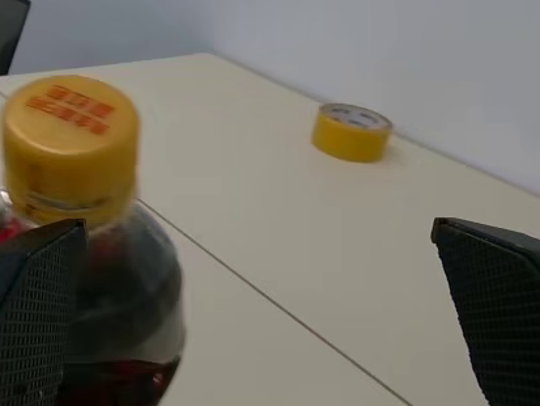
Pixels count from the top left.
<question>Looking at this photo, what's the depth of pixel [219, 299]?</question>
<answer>343 millimetres.</answer>
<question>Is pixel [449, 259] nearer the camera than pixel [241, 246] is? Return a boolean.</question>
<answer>True</answer>
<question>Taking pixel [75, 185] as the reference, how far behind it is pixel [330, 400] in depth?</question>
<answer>195 millimetres.</answer>
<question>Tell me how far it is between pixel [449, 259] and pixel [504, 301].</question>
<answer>20 millimetres.</answer>
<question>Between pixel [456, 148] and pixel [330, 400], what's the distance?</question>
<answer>440 millimetres.</answer>
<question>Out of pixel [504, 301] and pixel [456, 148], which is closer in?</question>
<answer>Pixel [504, 301].</answer>
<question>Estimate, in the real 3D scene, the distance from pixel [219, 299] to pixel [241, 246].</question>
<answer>63 millimetres.</answer>
